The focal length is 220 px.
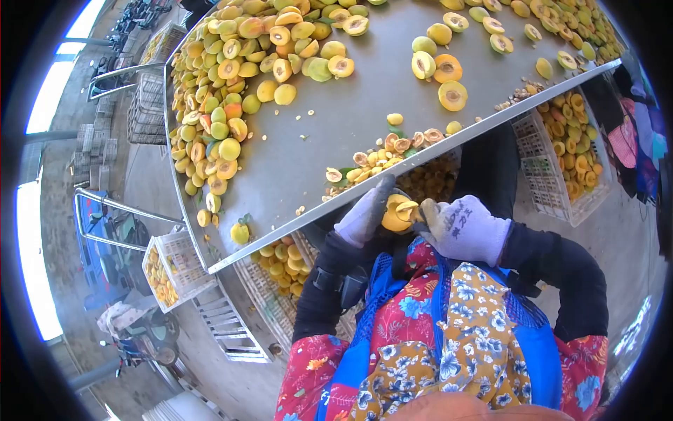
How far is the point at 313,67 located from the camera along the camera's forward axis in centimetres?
41.1

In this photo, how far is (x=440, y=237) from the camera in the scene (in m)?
0.27

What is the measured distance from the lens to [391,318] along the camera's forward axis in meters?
0.25

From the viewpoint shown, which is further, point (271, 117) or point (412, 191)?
point (412, 191)

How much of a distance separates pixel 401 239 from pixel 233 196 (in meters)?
0.50

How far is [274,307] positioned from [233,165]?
2.070 feet

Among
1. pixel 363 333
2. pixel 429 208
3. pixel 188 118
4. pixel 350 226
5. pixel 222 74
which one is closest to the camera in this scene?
pixel 363 333

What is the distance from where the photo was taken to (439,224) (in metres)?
0.27

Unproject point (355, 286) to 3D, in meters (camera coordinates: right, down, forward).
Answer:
(0.015, 0.125, 0.329)

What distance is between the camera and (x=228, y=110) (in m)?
0.48

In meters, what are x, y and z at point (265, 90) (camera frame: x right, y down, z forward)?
(-0.211, -0.310, 0.472)

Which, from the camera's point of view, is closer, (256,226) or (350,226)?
(350,226)

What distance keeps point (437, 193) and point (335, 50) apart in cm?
55.8

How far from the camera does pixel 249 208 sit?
1.819ft

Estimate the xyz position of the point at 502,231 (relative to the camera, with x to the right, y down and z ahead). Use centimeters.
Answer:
(20.9, 3.0, 23.0)

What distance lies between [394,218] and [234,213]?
0.47 meters

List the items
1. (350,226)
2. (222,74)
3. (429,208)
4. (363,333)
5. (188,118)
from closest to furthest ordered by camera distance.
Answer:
(363,333) → (429,208) → (350,226) → (222,74) → (188,118)

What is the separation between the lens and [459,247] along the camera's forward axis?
25.8 cm

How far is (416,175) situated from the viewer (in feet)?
2.26

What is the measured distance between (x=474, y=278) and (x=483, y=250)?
0.04 m

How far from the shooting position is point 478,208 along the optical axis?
0.854ft

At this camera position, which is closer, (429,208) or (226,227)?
(429,208)

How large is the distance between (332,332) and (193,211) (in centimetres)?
61.6
